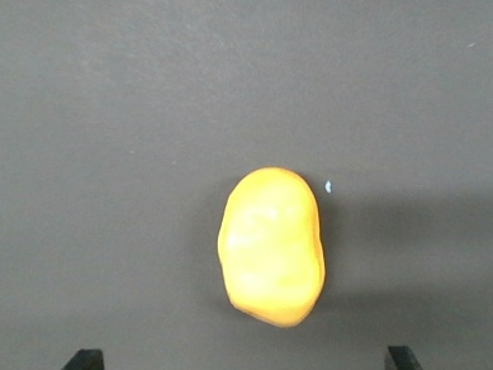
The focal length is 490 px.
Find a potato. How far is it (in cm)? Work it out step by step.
Pixel: (270, 246)
Edges: (261, 169), (279, 326)
Apparent size = sqrt((279 - 261)^2 + (326 - 169)^2) = 158 px
Physical size ≈ 9.2 cm
Distance = focal length * physical size / apparent size = 490 * 9.2 / 158 = 28.5 cm
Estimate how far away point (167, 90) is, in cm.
31.1
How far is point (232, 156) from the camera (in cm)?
31.6
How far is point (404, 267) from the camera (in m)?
0.32
